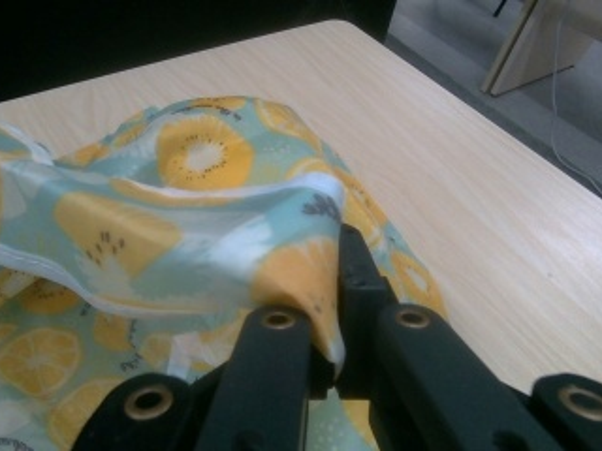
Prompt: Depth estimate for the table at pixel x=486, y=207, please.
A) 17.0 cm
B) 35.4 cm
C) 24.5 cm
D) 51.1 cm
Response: B)

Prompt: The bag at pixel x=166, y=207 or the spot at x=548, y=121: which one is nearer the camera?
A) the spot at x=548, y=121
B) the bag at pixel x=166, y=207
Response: B)

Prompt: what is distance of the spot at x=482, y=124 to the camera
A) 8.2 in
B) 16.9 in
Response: B)

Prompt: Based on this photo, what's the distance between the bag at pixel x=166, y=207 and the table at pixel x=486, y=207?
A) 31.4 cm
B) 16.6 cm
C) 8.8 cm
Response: A)

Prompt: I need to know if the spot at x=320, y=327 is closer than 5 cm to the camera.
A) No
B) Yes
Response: A)

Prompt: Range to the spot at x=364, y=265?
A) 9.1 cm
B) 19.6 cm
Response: A)

